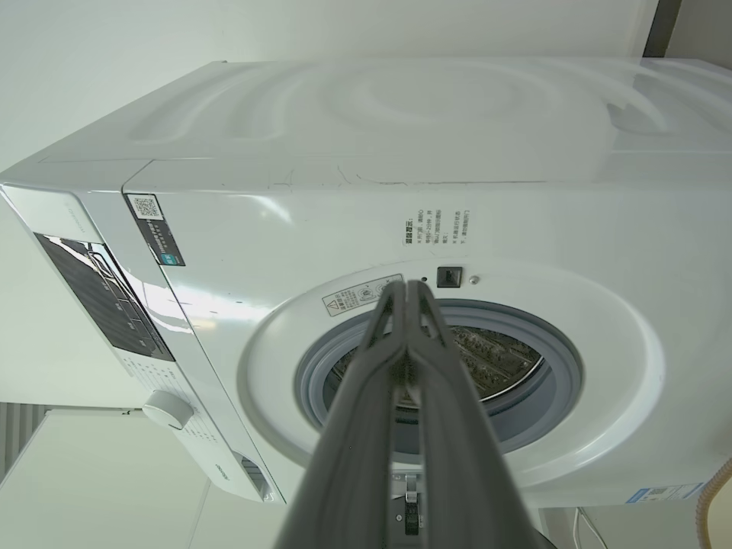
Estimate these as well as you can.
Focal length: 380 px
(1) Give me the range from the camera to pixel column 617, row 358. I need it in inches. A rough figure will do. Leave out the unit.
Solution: 15
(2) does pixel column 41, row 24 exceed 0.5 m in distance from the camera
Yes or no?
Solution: yes
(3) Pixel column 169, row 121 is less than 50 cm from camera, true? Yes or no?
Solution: yes
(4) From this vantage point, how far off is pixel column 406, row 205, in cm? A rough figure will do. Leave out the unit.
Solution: 27
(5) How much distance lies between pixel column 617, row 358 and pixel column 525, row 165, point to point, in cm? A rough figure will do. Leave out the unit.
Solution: 26
